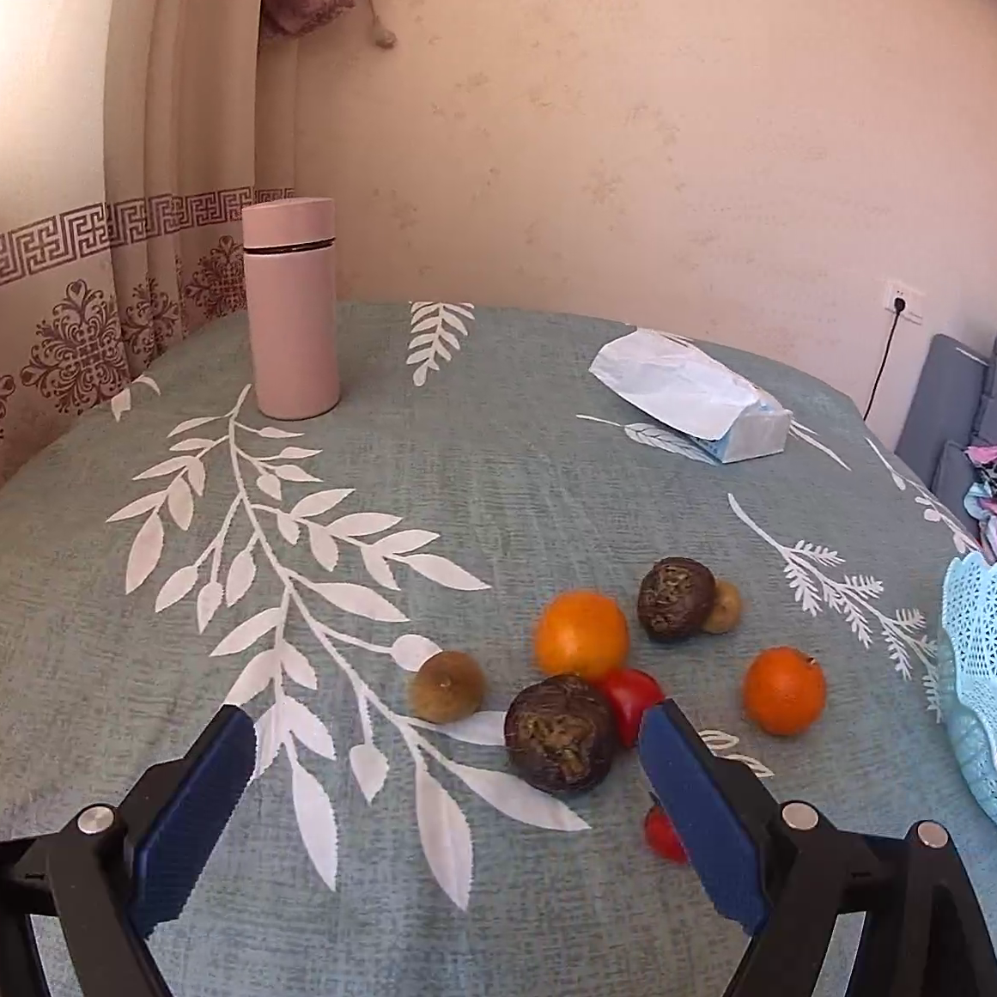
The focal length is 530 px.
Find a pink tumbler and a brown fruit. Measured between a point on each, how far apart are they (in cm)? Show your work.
Pink tumbler: at (288, 238), depth ≈ 28.2 cm
Brown fruit: at (450, 683), depth ≈ 18.4 cm
Gap across the image ≈ 27.0 cm
Depth gap = 28.2 − 18.4 = 9.8 cm
Total distance = √(gap across the image² + depth gap²) = √(27.0² + 9.8²) = 28.7 cm
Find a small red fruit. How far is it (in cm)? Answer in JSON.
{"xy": [631, 691], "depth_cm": 18.1}
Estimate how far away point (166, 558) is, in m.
0.245
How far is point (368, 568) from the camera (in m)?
0.255
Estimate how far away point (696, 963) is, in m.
0.121
